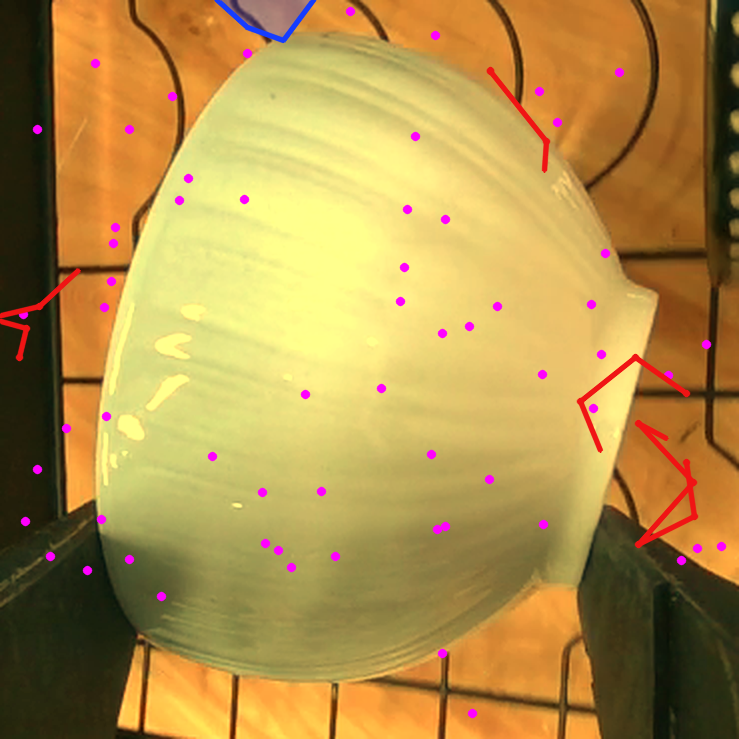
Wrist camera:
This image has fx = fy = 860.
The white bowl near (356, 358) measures 7.0 cm across.
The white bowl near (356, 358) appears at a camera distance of 10.6 cm.
